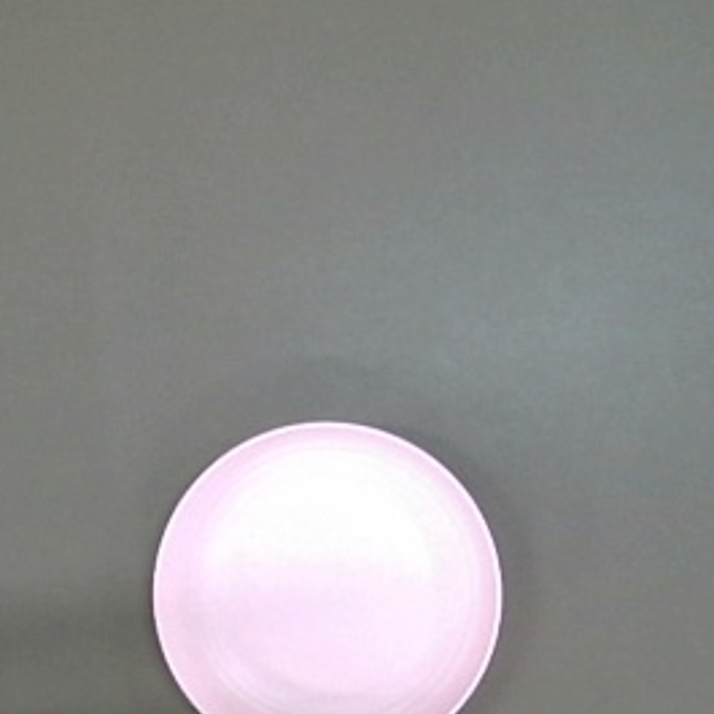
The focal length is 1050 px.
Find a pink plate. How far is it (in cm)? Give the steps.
Pixel: (330, 567)
Opposite edges: (154, 595), (499, 595)
Size in the image = 499 - 154 = 345 px
Physical size ≈ 19.5 cm
Depth = focal length * physical size / size in the image = 1050 * 19.5 / 345 = 59.3 cm
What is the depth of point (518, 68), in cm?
58.8
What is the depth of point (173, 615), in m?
0.596
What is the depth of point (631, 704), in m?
0.610
